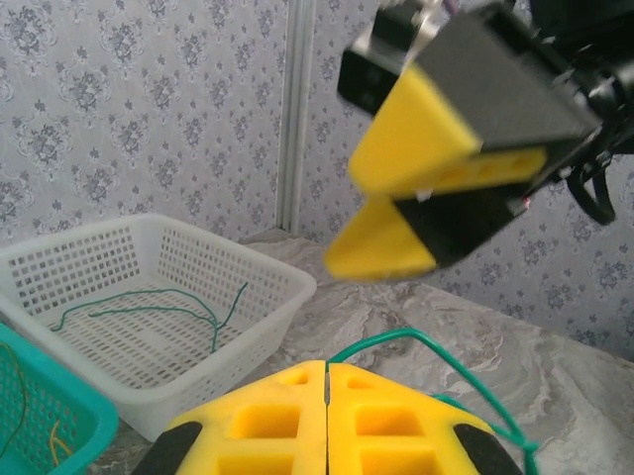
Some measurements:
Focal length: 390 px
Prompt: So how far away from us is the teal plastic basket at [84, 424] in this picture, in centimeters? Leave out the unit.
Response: 28.3

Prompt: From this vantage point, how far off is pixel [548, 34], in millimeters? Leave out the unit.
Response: 195

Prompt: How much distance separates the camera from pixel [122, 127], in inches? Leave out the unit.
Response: 22.3

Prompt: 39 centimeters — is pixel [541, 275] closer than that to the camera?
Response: no

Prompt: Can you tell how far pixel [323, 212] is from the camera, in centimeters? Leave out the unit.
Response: 90.5

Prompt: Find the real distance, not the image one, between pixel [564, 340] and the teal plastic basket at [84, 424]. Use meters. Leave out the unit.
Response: 0.639

